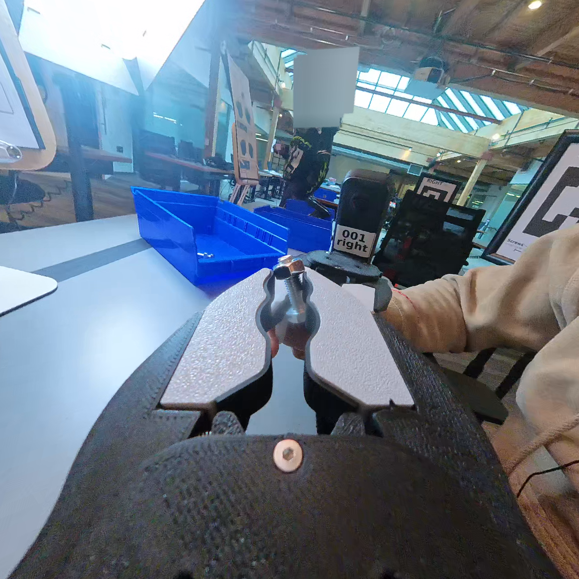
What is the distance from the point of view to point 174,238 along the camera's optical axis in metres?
0.420

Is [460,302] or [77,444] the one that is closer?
[77,444]

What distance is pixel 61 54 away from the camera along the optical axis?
1.359 feet

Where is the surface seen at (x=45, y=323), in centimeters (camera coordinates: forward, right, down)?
(26.7, -26.8, 3.7)

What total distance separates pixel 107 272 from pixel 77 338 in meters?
0.165

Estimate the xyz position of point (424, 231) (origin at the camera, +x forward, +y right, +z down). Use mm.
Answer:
(1494, 828, -359)

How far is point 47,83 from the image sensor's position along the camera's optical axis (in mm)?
465

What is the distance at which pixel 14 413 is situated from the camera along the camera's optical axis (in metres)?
0.183

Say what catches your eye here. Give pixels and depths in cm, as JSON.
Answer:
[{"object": "nutted bolt", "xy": [292, 298], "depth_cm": 14.0}]

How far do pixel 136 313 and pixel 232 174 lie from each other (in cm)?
401.2

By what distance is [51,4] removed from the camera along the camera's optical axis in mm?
397

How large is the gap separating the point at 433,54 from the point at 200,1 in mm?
5241

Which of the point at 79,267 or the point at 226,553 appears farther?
the point at 79,267

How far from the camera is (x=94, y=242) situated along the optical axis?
0.471 metres

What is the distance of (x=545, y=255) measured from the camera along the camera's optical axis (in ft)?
0.990

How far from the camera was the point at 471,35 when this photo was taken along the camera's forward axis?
140.01 inches

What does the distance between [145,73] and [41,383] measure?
609mm

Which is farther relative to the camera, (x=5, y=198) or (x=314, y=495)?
(x=5, y=198)
